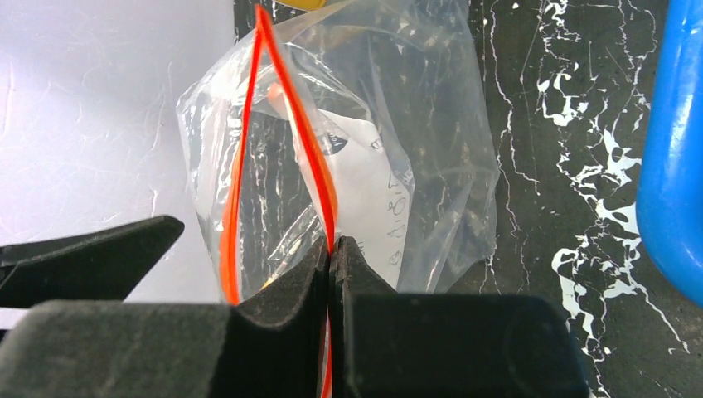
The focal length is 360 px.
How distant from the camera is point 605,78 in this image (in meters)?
0.246

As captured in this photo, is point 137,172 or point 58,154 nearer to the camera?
point 58,154

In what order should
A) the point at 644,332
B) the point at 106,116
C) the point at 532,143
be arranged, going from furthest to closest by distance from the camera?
the point at 106,116, the point at 532,143, the point at 644,332

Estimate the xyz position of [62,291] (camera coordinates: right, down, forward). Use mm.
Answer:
(-152, 47, 186)

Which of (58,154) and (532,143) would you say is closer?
(532,143)

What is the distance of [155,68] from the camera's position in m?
0.627

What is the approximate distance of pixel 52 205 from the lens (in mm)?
535

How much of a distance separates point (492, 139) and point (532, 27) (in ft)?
0.299

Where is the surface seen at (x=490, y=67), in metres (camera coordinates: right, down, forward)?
(0.119, -0.117, 0.309)

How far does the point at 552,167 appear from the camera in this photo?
10.74 inches

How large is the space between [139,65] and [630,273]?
722mm

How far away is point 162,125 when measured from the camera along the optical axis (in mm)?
634

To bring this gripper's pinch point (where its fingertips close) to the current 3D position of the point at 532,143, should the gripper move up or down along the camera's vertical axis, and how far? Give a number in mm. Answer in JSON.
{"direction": "up", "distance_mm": 64}

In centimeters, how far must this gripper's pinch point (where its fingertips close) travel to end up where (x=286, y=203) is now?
42.3

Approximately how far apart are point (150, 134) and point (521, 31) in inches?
23.29

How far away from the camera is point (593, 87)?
252mm

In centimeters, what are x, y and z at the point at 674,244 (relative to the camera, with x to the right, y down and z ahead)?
(11.6, 1.5, 12.8)

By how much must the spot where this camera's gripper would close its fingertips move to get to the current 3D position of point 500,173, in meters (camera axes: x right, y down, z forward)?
(0.134, -0.042, 0.155)

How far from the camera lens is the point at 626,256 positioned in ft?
0.786

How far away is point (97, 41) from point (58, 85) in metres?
0.096

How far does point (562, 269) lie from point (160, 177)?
0.624m

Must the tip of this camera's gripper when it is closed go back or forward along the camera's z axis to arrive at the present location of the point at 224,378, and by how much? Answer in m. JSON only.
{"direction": "back", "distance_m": 0.111}

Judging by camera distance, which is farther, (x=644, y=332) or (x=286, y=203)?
(x=286, y=203)

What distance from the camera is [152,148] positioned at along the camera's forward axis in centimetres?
62.5

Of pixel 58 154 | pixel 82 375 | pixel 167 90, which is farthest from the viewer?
pixel 167 90

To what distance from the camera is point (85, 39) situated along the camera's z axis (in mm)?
562

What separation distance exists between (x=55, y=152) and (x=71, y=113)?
0.065 metres
